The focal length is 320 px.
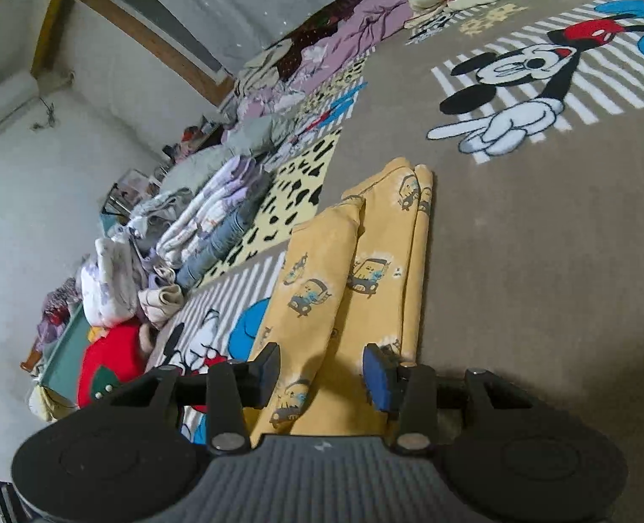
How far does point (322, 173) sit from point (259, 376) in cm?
35.4

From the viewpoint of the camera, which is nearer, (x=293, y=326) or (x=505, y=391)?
(x=505, y=391)

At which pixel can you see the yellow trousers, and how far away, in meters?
(354, 282), 0.215 meters

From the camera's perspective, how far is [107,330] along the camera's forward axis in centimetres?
61.9

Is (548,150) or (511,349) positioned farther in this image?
(548,150)

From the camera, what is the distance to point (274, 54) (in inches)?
50.37

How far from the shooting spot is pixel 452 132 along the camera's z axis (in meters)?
0.257

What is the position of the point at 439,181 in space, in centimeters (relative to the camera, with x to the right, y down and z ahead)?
(9.2, -6.4, 23.1)

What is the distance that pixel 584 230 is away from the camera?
4.67 inches

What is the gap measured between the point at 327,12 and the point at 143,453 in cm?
174.9

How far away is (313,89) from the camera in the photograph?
1.090 meters

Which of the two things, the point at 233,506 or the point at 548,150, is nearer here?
the point at 233,506

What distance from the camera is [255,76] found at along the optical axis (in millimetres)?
1304

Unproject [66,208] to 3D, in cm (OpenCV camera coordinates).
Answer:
(-161.4, -35.8, 149.2)

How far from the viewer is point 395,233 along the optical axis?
0.215 meters

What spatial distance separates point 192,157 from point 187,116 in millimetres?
1224

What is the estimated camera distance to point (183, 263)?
582mm

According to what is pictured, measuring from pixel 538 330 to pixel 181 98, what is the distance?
226.7 cm
